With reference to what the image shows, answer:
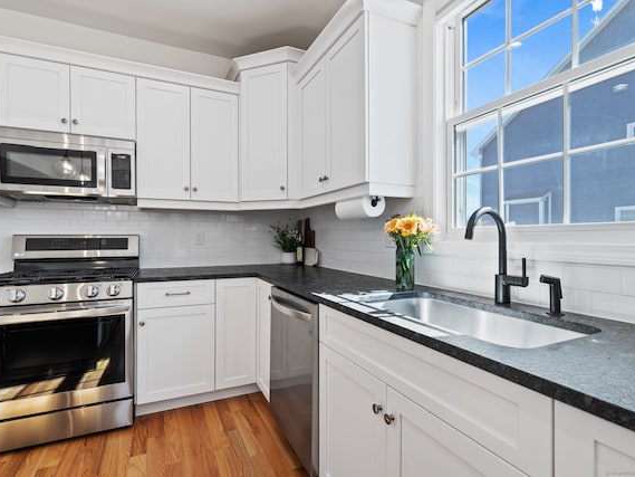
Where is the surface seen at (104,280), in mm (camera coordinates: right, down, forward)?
(-1292, 257, 2135)

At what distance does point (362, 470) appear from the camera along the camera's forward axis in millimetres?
1306

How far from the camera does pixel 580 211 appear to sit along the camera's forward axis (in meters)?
1.37

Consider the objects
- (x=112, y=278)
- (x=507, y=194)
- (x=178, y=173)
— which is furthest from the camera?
(x=178, y=173)

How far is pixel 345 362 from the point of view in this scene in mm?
1413

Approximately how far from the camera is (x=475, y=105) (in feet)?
6.00

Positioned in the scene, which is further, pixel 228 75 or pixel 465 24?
pixel 228 75

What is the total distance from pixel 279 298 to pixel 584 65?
167 centimetres

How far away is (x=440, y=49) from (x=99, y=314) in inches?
95.5

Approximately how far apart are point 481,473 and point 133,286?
2096 mm

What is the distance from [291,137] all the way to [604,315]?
213cm

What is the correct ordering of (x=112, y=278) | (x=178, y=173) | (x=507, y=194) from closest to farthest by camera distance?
(x=507, y=194) < (x=112, y=278) < (x=178, y=173)

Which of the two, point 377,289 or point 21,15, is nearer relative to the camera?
point 377,289

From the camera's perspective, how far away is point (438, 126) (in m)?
1.89

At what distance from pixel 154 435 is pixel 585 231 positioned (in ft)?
7.92

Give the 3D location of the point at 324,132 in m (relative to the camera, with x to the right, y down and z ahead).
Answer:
(0.04, -0.67, 2.27)

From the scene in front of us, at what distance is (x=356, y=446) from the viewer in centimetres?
134

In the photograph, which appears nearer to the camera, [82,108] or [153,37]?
[82,108]

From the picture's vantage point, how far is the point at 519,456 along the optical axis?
2.43 feet

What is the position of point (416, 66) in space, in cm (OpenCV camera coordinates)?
(54, -94, 198)

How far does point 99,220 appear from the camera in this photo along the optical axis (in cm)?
266

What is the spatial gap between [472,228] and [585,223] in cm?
39

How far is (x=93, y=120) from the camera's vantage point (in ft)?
7.78
